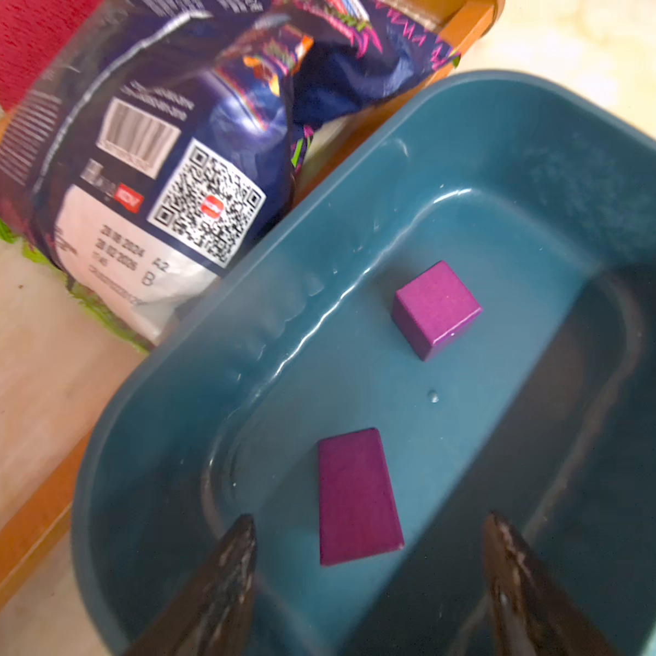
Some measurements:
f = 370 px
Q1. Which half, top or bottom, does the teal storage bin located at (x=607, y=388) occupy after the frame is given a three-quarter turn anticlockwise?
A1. bottom

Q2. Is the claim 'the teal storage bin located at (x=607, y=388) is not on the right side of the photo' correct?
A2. no

